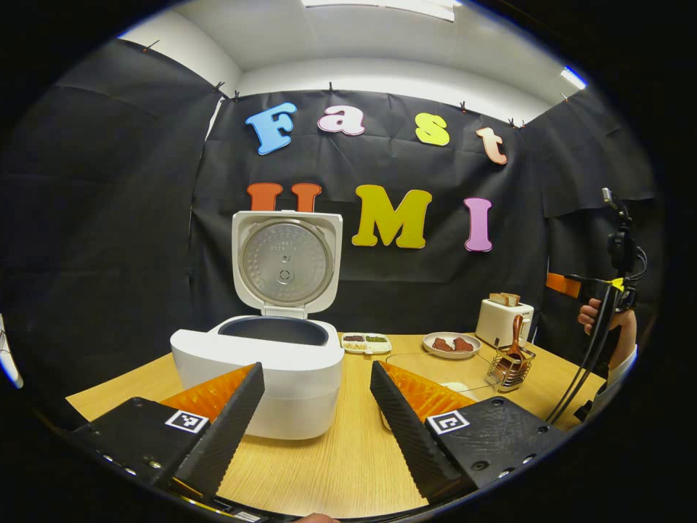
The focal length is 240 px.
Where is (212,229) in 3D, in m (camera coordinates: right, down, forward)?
(-0.536, -0.147, 0.799)

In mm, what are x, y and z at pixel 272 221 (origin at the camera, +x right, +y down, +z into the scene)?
(-141, -85, 414)

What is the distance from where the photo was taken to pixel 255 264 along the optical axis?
0.434 metres

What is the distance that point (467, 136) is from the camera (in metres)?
0.881

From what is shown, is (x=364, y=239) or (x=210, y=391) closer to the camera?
(x=210, y=391)

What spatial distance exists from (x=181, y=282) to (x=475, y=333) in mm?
1128

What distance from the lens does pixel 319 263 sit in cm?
44.9

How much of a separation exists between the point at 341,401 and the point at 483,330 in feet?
1.838

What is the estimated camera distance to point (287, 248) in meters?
0.436

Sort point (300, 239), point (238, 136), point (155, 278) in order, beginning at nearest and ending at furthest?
1. point (300, 239)
2. point (155, 278)
3. point (238, 136)

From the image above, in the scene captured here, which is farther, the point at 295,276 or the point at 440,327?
the point at 440,327

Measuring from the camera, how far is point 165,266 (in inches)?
26.00

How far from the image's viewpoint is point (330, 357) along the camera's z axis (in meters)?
0.220

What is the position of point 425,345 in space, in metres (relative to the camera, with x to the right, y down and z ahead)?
(0.225, 0.270, 0.603)

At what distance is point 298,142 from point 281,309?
80.0 centimetres

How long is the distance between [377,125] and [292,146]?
0.392 meters

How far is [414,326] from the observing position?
938 millimetres

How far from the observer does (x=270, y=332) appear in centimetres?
41.3

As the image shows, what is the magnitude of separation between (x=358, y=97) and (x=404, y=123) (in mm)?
265

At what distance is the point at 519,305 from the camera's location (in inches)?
23.31

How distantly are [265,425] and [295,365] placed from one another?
112 millimetres

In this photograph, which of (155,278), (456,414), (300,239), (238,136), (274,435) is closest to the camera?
(456,414)

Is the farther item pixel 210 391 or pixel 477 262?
pixel 477 262
